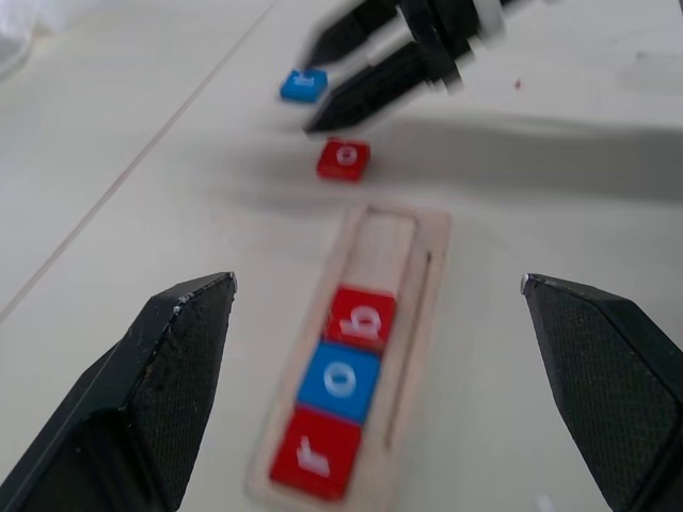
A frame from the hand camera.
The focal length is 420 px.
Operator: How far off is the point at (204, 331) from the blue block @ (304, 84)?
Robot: 28.9 cm
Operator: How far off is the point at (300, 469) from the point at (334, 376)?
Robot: 4.1 cm
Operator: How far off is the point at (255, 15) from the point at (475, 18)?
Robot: 30.5 cm
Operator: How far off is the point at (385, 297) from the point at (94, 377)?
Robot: 16.2 cm
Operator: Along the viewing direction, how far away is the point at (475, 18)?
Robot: 20.5 cm
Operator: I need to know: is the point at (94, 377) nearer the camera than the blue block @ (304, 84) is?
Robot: yep
